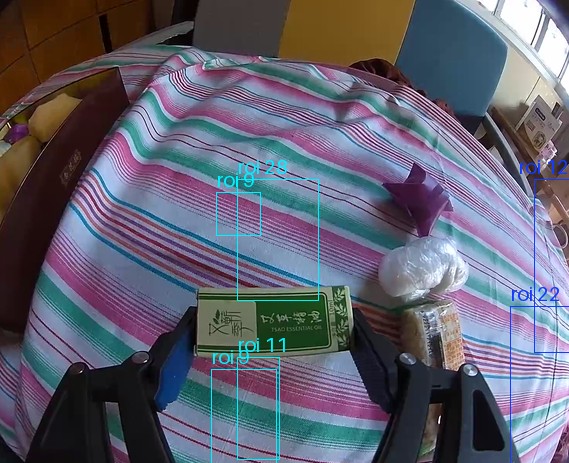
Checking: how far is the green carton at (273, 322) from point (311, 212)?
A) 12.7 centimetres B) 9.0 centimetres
B)
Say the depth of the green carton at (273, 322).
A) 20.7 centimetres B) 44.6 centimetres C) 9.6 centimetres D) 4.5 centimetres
C)
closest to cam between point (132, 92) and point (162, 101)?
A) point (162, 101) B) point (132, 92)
A)
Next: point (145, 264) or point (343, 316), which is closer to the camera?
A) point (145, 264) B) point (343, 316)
B)
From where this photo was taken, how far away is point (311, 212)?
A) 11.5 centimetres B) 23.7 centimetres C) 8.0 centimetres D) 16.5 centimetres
D)
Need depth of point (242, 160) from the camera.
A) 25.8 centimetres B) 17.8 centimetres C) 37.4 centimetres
B)
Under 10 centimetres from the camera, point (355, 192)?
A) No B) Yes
A)
